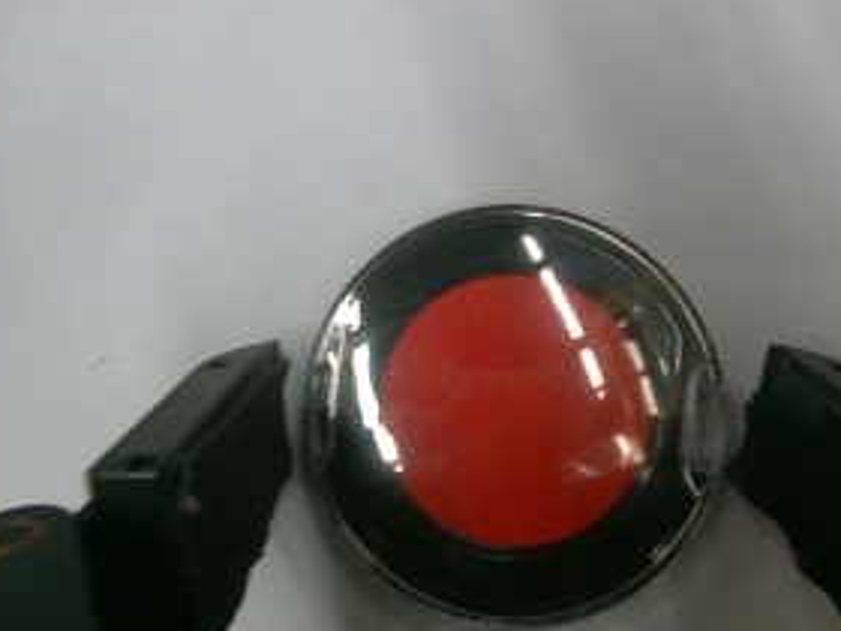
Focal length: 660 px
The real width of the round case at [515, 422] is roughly 6.2 cm.
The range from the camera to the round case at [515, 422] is 9.6 cm.
